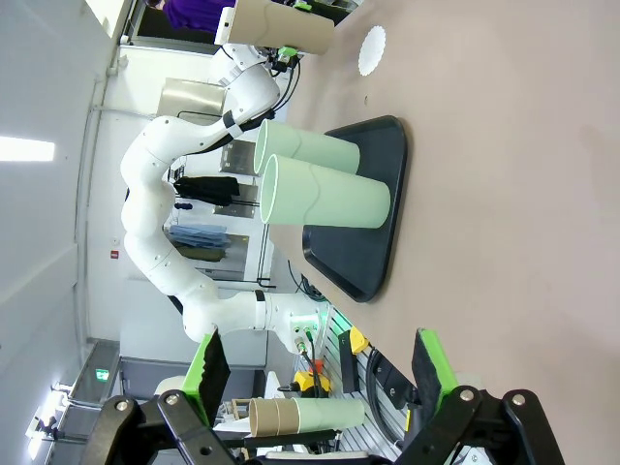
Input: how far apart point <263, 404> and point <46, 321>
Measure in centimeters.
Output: 347.1 centimeters
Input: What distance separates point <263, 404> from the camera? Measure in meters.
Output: 0.664 meters
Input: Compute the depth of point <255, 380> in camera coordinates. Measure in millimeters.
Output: 5018 millimeters
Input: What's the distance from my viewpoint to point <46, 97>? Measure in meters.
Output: 2.288 meters
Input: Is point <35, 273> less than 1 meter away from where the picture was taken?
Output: no
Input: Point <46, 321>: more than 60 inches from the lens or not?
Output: yes
